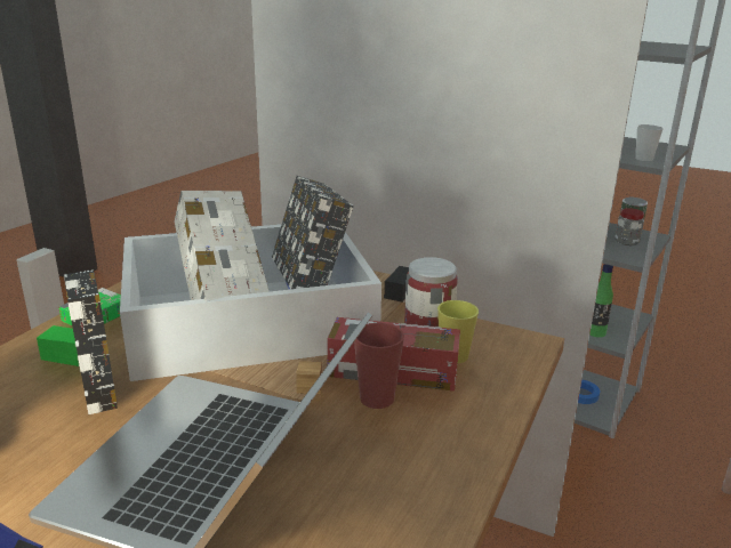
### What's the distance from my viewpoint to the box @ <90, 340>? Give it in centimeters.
94.9 centimeters

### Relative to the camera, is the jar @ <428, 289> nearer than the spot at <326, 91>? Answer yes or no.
Yes

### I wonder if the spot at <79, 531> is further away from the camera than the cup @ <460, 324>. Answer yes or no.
No

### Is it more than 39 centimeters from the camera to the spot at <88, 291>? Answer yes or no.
Yes

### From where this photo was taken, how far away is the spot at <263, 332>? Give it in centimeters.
109.8 centimeters

